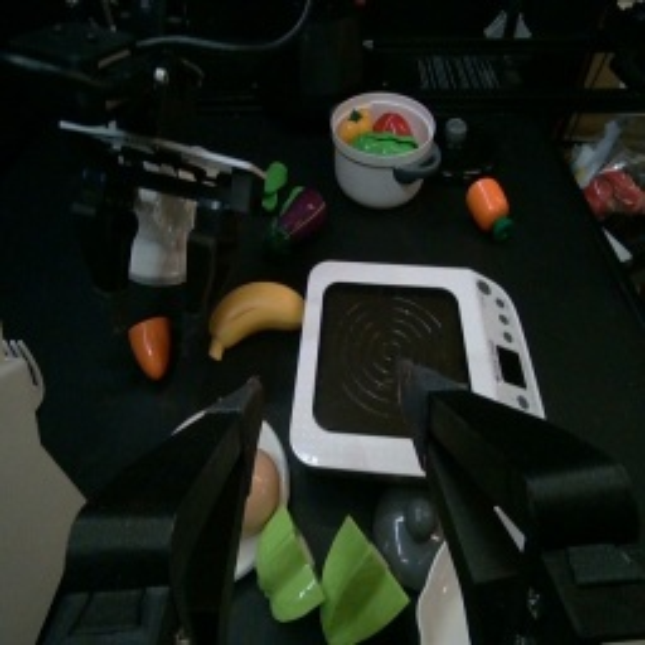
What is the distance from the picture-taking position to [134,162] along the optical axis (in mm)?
280

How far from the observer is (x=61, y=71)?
8.42 inches

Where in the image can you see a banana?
[265,313]

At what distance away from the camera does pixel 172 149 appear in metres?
0.27

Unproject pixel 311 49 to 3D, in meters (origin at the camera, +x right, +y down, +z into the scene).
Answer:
(-0.019, -0.307, 0.581)

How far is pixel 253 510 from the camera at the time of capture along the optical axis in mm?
268

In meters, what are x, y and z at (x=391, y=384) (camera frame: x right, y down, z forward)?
(0.052, 0.034, 0.305)

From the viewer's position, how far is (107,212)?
28.2 cm

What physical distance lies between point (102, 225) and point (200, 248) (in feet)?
0.24

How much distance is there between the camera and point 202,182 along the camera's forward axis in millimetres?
286

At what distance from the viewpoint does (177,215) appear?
12.52 inches

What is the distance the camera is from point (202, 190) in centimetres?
28.3
